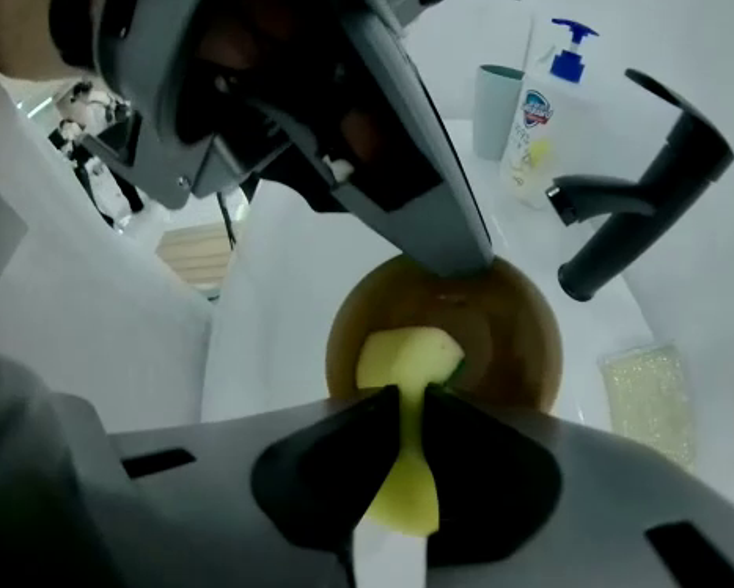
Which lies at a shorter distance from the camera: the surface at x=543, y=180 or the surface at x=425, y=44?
The surface at x=543, y=180

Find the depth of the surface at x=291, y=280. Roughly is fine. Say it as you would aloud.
Two hundred twenty-eight millimetres

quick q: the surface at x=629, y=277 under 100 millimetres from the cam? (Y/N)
N

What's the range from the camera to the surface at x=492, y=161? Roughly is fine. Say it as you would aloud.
Two hundred seventy-eight millimetres

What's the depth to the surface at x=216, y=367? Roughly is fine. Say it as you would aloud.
Two hundred four millimetres

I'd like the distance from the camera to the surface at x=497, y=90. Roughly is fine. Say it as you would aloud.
One hundred ninety-one millimetres

